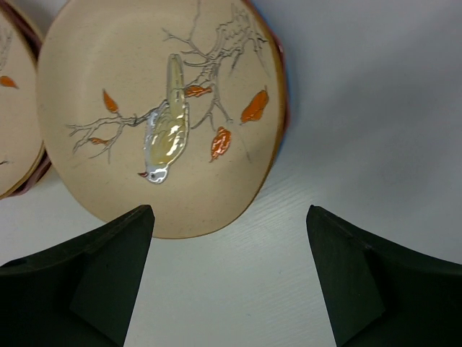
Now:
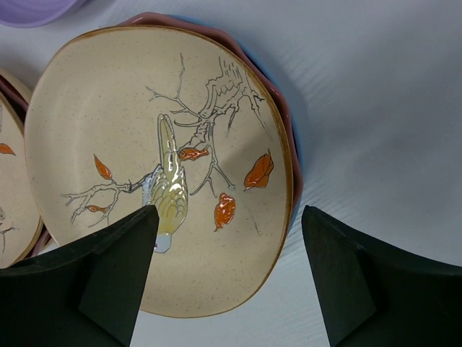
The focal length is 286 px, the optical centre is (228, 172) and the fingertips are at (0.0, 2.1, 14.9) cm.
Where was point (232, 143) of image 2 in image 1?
[234, 82]
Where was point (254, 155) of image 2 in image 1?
[252, 91]
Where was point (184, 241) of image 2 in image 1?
[181, 171]
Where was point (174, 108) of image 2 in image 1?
[185, 49]
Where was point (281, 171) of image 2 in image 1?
[274, 104]
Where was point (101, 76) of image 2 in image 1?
[121, 15]
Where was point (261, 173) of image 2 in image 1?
[257, 107]
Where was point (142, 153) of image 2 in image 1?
[150, 89]
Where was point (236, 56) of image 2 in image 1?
[246, 3]
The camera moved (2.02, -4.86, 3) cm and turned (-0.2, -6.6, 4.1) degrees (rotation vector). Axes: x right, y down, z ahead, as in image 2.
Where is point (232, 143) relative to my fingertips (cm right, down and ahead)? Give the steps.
Same point in image 1: (234, 82)
Lens distortion: small
Without the rotation = (234, 82) rotated by (0.2, 6.6, -4.1) degrees = (261, 79)
Disparity in y = 79 - 143 = -64 px
Pixels from centre = 79 - 172 = -93 px
Depth = (focal length · move down - pixels from centre · move ahead) / disparity = (286 · (-4.86) - (-93) · 3) / (-64) = (-1389.96 - (-279)) / (-64) = -1110.96 / (-64) = 17.4 cm
Right of the camera = (x - centre x) · depth / focal length = (232 - 228) · 17.4 / 286 = 0.2 cm
Down from the camera = (y - centre y) · depth / focal length = (143 - 172) · 17.4 / 286 = -1.8 cm
Offset = (right, down, depth) - fingertips = (0.2, -1.8, 17.4) - (0.0, 2.1, 14.9) = (0.2, -3.9, 2.5) cm
Would closing now pinch that exact spot? no
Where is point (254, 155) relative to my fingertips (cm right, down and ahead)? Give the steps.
Same point in image 1: (252, 91)
Lens distortion: small
Without the rotation = (252, 91) rotated by (0.2, 6.6, -4.1) degrees = (280, 86)
Disparity in y = 86 - 155 = -69 px
Pixels from centre = 86 - 172 = -86 px
Depth = (focal length · move down - pixels from centre · move ahead) / disparity = (286 · (-4.86) - (-86) · 3) / (-69) = (-1389.96 - (-258)) / (-69) = -1131.96 / (-69) = 16.4 cm
Right of the camera = (x - centre x) · depth / focal length = (254 - 228) · 16.4 / 286 = 1.5 cm
Down from the camera = (y - centre y) · depth / focal length = (155 - 172) · 16.4 / 286 = -1.0 cm
Offset = (right, down, depth) - fingertips = (1.5, -1.0, 16.4) - (0.0, 2.1, 14.9) = (1.5, -3.1, 1.5) cm
Would closing now pinch that exact spot? no
